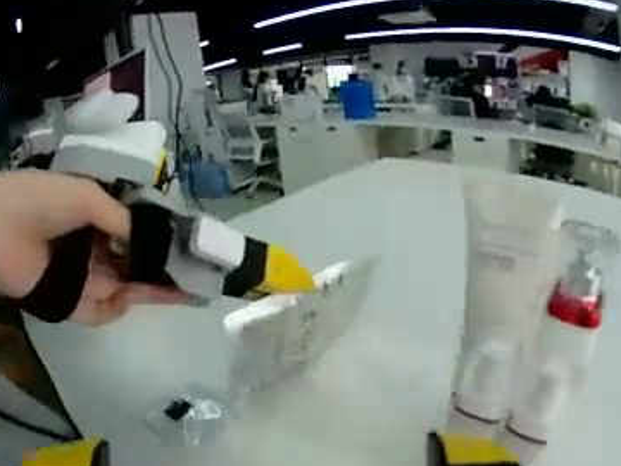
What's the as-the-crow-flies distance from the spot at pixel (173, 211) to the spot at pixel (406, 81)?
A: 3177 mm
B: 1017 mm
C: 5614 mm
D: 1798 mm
C

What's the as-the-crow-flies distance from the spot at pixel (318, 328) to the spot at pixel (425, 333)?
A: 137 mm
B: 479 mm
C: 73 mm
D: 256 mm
A

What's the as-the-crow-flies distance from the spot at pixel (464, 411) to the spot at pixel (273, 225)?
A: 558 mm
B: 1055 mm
A

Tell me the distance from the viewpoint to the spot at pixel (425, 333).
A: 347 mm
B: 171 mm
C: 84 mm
A

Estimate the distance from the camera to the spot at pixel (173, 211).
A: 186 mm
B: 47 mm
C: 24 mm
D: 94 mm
A

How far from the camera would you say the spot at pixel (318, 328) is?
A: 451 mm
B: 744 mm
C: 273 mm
C

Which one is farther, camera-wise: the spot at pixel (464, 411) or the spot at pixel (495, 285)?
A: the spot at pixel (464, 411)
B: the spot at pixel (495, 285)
B

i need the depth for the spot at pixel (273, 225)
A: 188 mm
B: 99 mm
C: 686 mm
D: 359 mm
C

